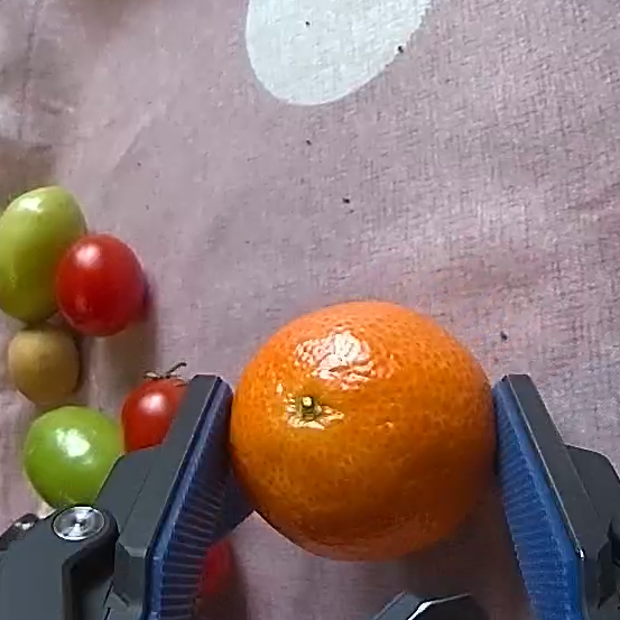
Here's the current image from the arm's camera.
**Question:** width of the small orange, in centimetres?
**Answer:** Around 4.2 cm

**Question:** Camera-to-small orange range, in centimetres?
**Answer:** Around 9.7 cm

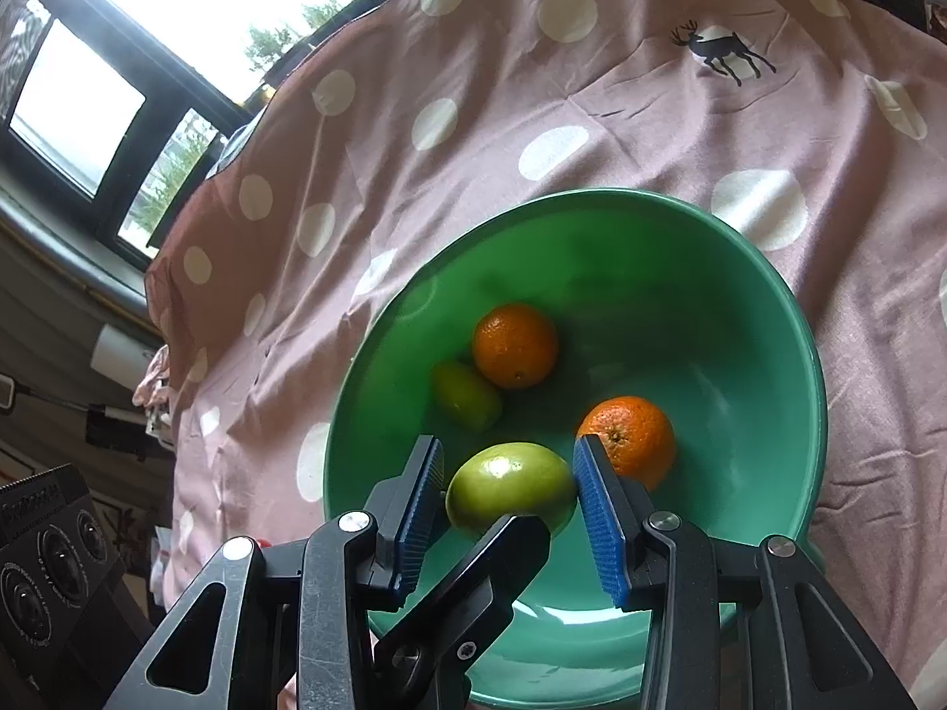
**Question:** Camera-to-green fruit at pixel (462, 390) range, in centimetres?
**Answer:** Around 21.6 cm

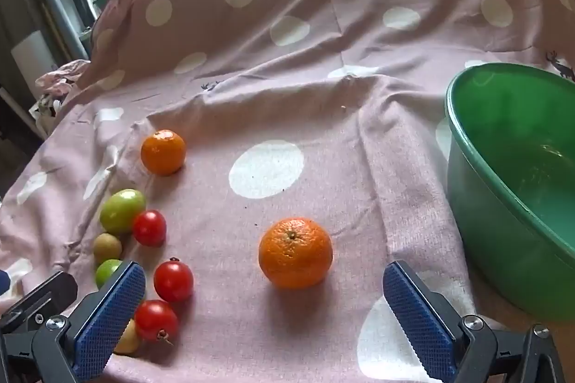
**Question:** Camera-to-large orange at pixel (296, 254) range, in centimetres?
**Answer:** Around 14.7 cm

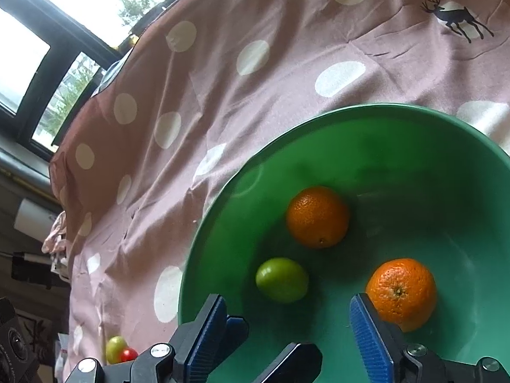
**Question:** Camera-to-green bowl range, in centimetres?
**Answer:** Around 16.2 cm

